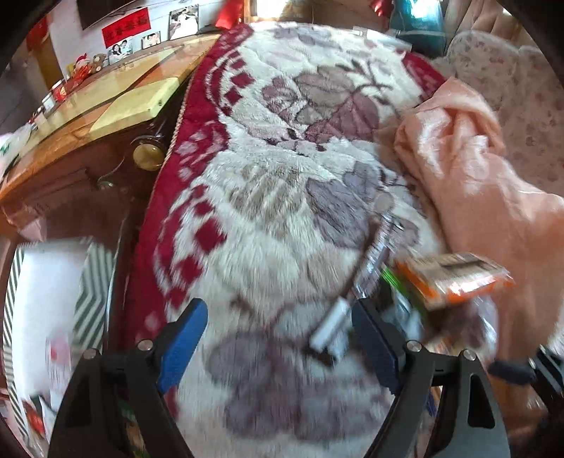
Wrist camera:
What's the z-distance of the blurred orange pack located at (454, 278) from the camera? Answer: 12.3 cm.
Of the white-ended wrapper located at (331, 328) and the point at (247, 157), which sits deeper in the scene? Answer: The point at (247, 157) is more distant.
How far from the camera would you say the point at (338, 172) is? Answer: 22.0 cm, roughly.
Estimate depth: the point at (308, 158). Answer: The camera is 22.5 cm from the point at (308, 158).
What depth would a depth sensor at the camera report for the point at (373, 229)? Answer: Estimated at 19.4 cm.
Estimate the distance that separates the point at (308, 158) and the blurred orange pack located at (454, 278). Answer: approx 18.8 cm
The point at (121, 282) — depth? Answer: I'd say 16.5 cm.
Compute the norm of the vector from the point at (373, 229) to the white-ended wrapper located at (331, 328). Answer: It's about 10.4 cm.
